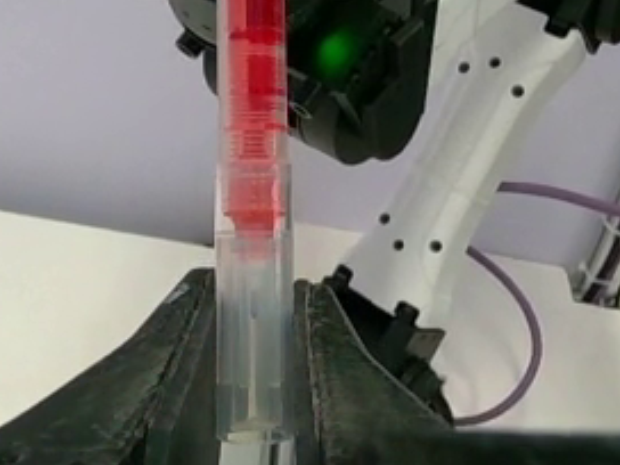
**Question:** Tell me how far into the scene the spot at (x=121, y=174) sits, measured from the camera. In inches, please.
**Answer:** 33.0

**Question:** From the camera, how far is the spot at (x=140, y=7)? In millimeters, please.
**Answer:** 748

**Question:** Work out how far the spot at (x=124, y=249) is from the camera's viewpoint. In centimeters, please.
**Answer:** 79.9

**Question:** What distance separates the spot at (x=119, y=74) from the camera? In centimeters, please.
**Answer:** 78.2

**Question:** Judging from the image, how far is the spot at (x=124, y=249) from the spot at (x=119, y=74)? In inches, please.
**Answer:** 6.1

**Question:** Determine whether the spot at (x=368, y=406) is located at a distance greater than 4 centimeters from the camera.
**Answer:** Yes.

